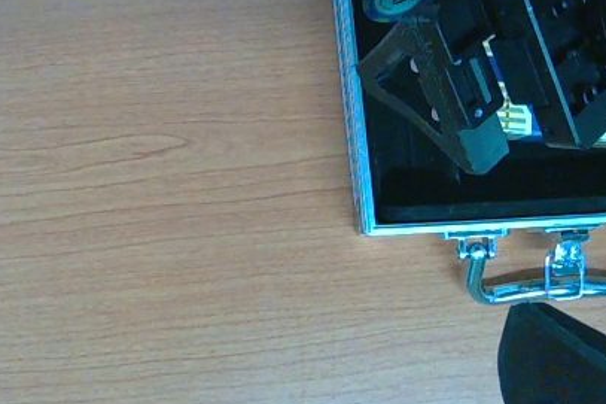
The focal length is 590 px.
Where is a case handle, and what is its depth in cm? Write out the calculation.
Location: (565, 281)
Edges: (570, 230), (575, 298)
Apparent size = sqrt((575 - 570)**2 + (298 - 230)**2) = 68 px
True size ~ 3.7 cm
Depth = focal length * true size / apparent size = 590 * 3.7 / 68 = 32.1 cm
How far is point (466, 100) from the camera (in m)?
0.199
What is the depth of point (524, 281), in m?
0.307
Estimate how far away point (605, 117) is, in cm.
19.2
